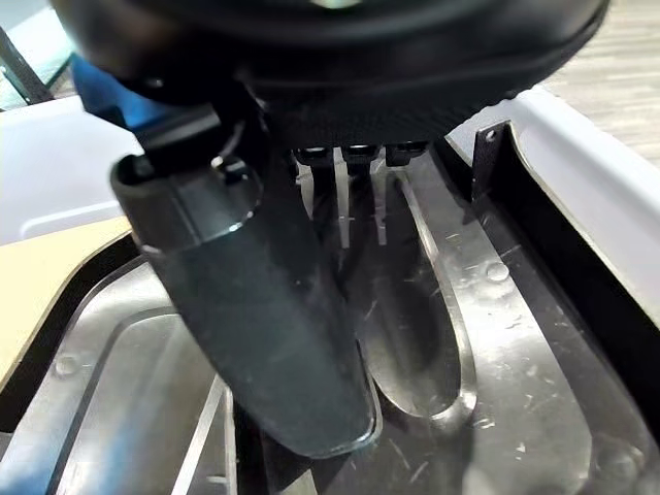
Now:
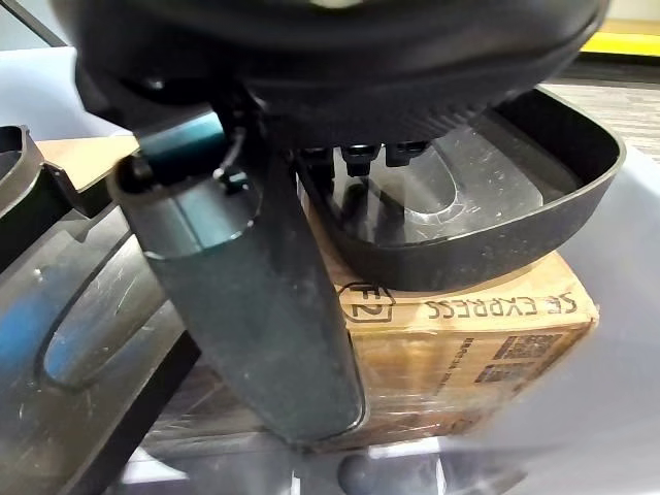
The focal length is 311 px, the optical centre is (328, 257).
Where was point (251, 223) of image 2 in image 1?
on the gripper
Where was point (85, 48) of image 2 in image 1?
on the gripper
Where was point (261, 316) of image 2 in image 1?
on the gripper
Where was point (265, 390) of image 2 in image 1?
on the gripper
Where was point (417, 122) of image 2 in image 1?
on the gripper
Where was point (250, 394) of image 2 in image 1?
on the gripper
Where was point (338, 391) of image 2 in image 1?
on the gripper
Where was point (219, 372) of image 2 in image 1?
on the gripper
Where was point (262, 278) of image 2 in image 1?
on the gripper
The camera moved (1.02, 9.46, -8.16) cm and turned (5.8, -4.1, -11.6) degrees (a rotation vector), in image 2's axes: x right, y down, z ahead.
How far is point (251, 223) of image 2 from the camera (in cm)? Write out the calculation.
Same point in image 1: it moves with the camera, so can't triangulate
Estimated depth ≈ 5.6 cm
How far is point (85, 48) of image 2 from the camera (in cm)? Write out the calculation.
Same point in image 1: it moves with the camera, so can't triangulate
Estimated depth ≈ 4.6 cm
